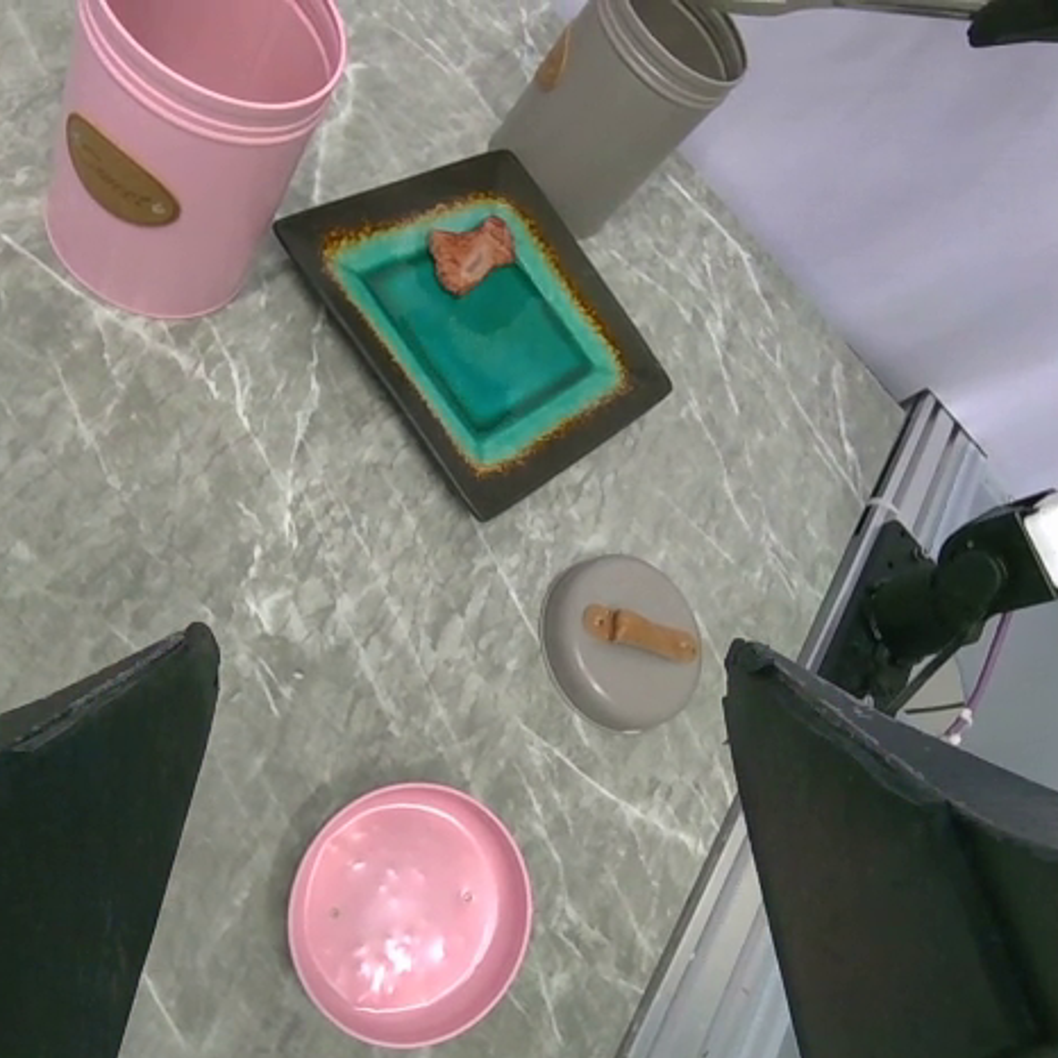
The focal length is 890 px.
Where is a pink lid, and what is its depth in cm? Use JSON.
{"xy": [412, 886], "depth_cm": 42.1}
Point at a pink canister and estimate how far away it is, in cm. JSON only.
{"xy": [196, 101], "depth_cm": 34.0}
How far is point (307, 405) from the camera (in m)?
0.49
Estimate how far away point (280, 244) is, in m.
0.49
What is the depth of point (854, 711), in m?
0.11
